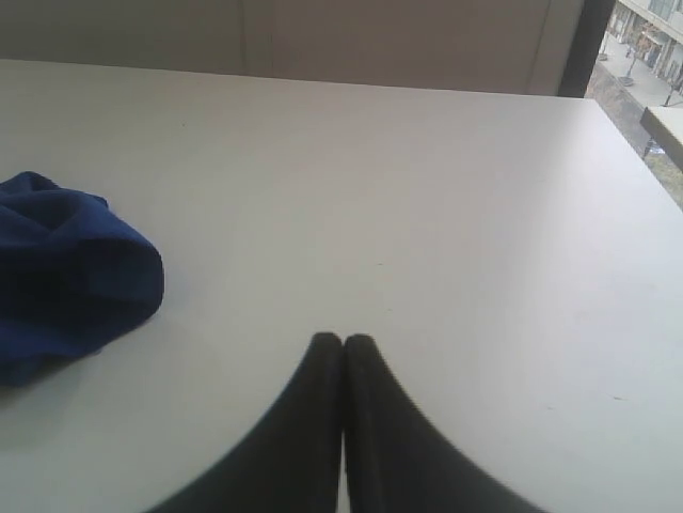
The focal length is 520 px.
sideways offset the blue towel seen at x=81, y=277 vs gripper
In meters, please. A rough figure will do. Left by 0.16 m
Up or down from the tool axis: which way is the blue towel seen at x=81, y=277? Down
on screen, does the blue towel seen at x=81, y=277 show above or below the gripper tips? Above
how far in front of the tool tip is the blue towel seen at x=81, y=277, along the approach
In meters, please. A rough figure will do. 0.20 m
